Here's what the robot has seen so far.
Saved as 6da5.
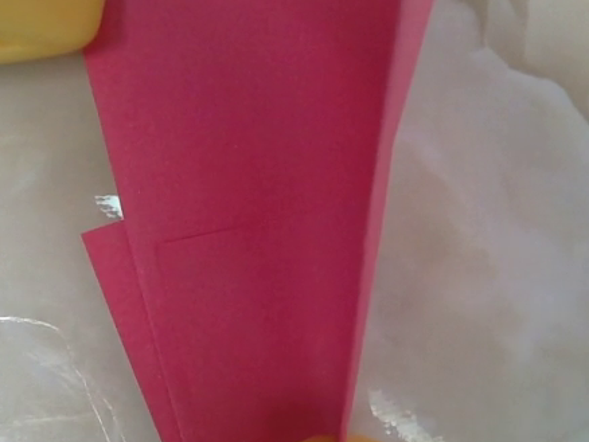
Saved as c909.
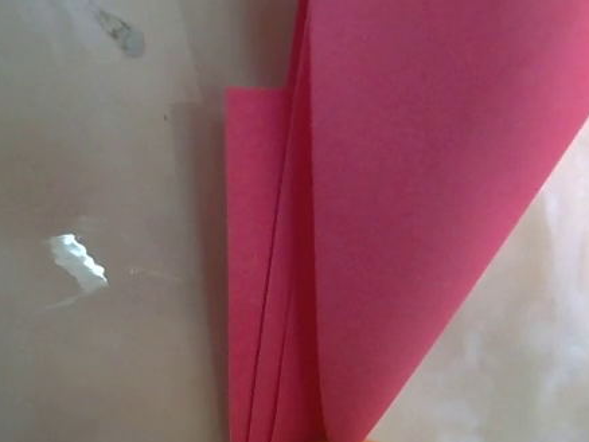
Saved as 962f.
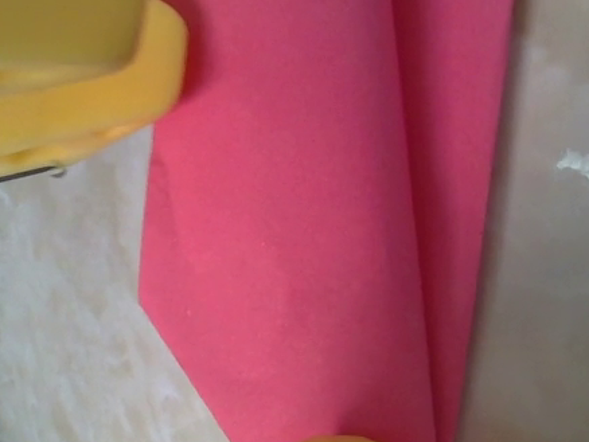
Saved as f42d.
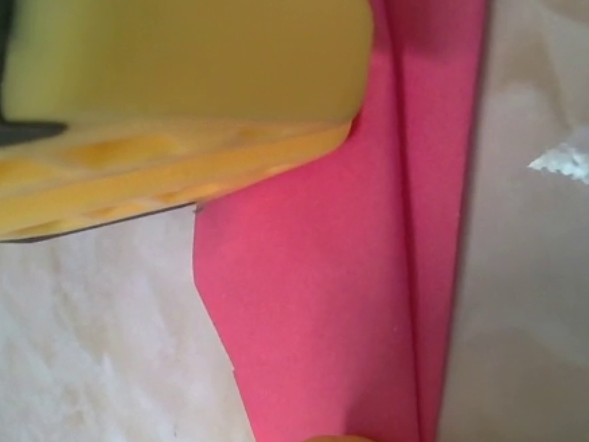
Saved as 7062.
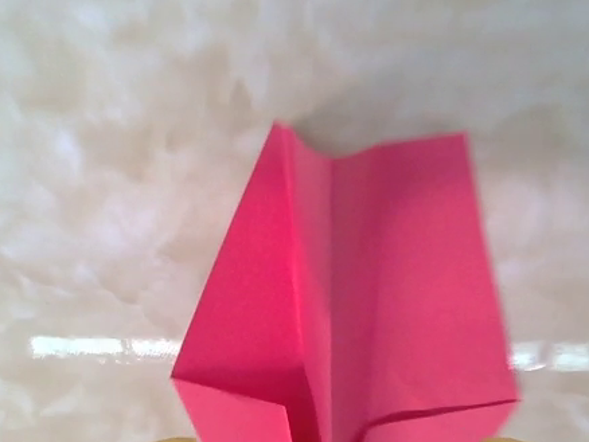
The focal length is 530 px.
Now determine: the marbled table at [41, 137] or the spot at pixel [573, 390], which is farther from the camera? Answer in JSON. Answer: {"result": "marbled table at [41, 137]"}
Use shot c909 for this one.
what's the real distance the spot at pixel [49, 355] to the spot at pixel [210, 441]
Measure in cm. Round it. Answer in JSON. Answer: {"result_cm": 3}
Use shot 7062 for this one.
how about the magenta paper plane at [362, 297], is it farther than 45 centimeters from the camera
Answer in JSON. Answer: {"result": false}
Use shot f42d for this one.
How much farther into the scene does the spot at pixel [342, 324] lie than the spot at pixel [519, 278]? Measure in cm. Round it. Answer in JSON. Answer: {"result_cm": 2}
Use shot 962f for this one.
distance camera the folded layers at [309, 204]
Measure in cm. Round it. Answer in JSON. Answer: {"result_cm": 10}
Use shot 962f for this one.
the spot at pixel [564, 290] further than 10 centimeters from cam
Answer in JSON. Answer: {"result": false}
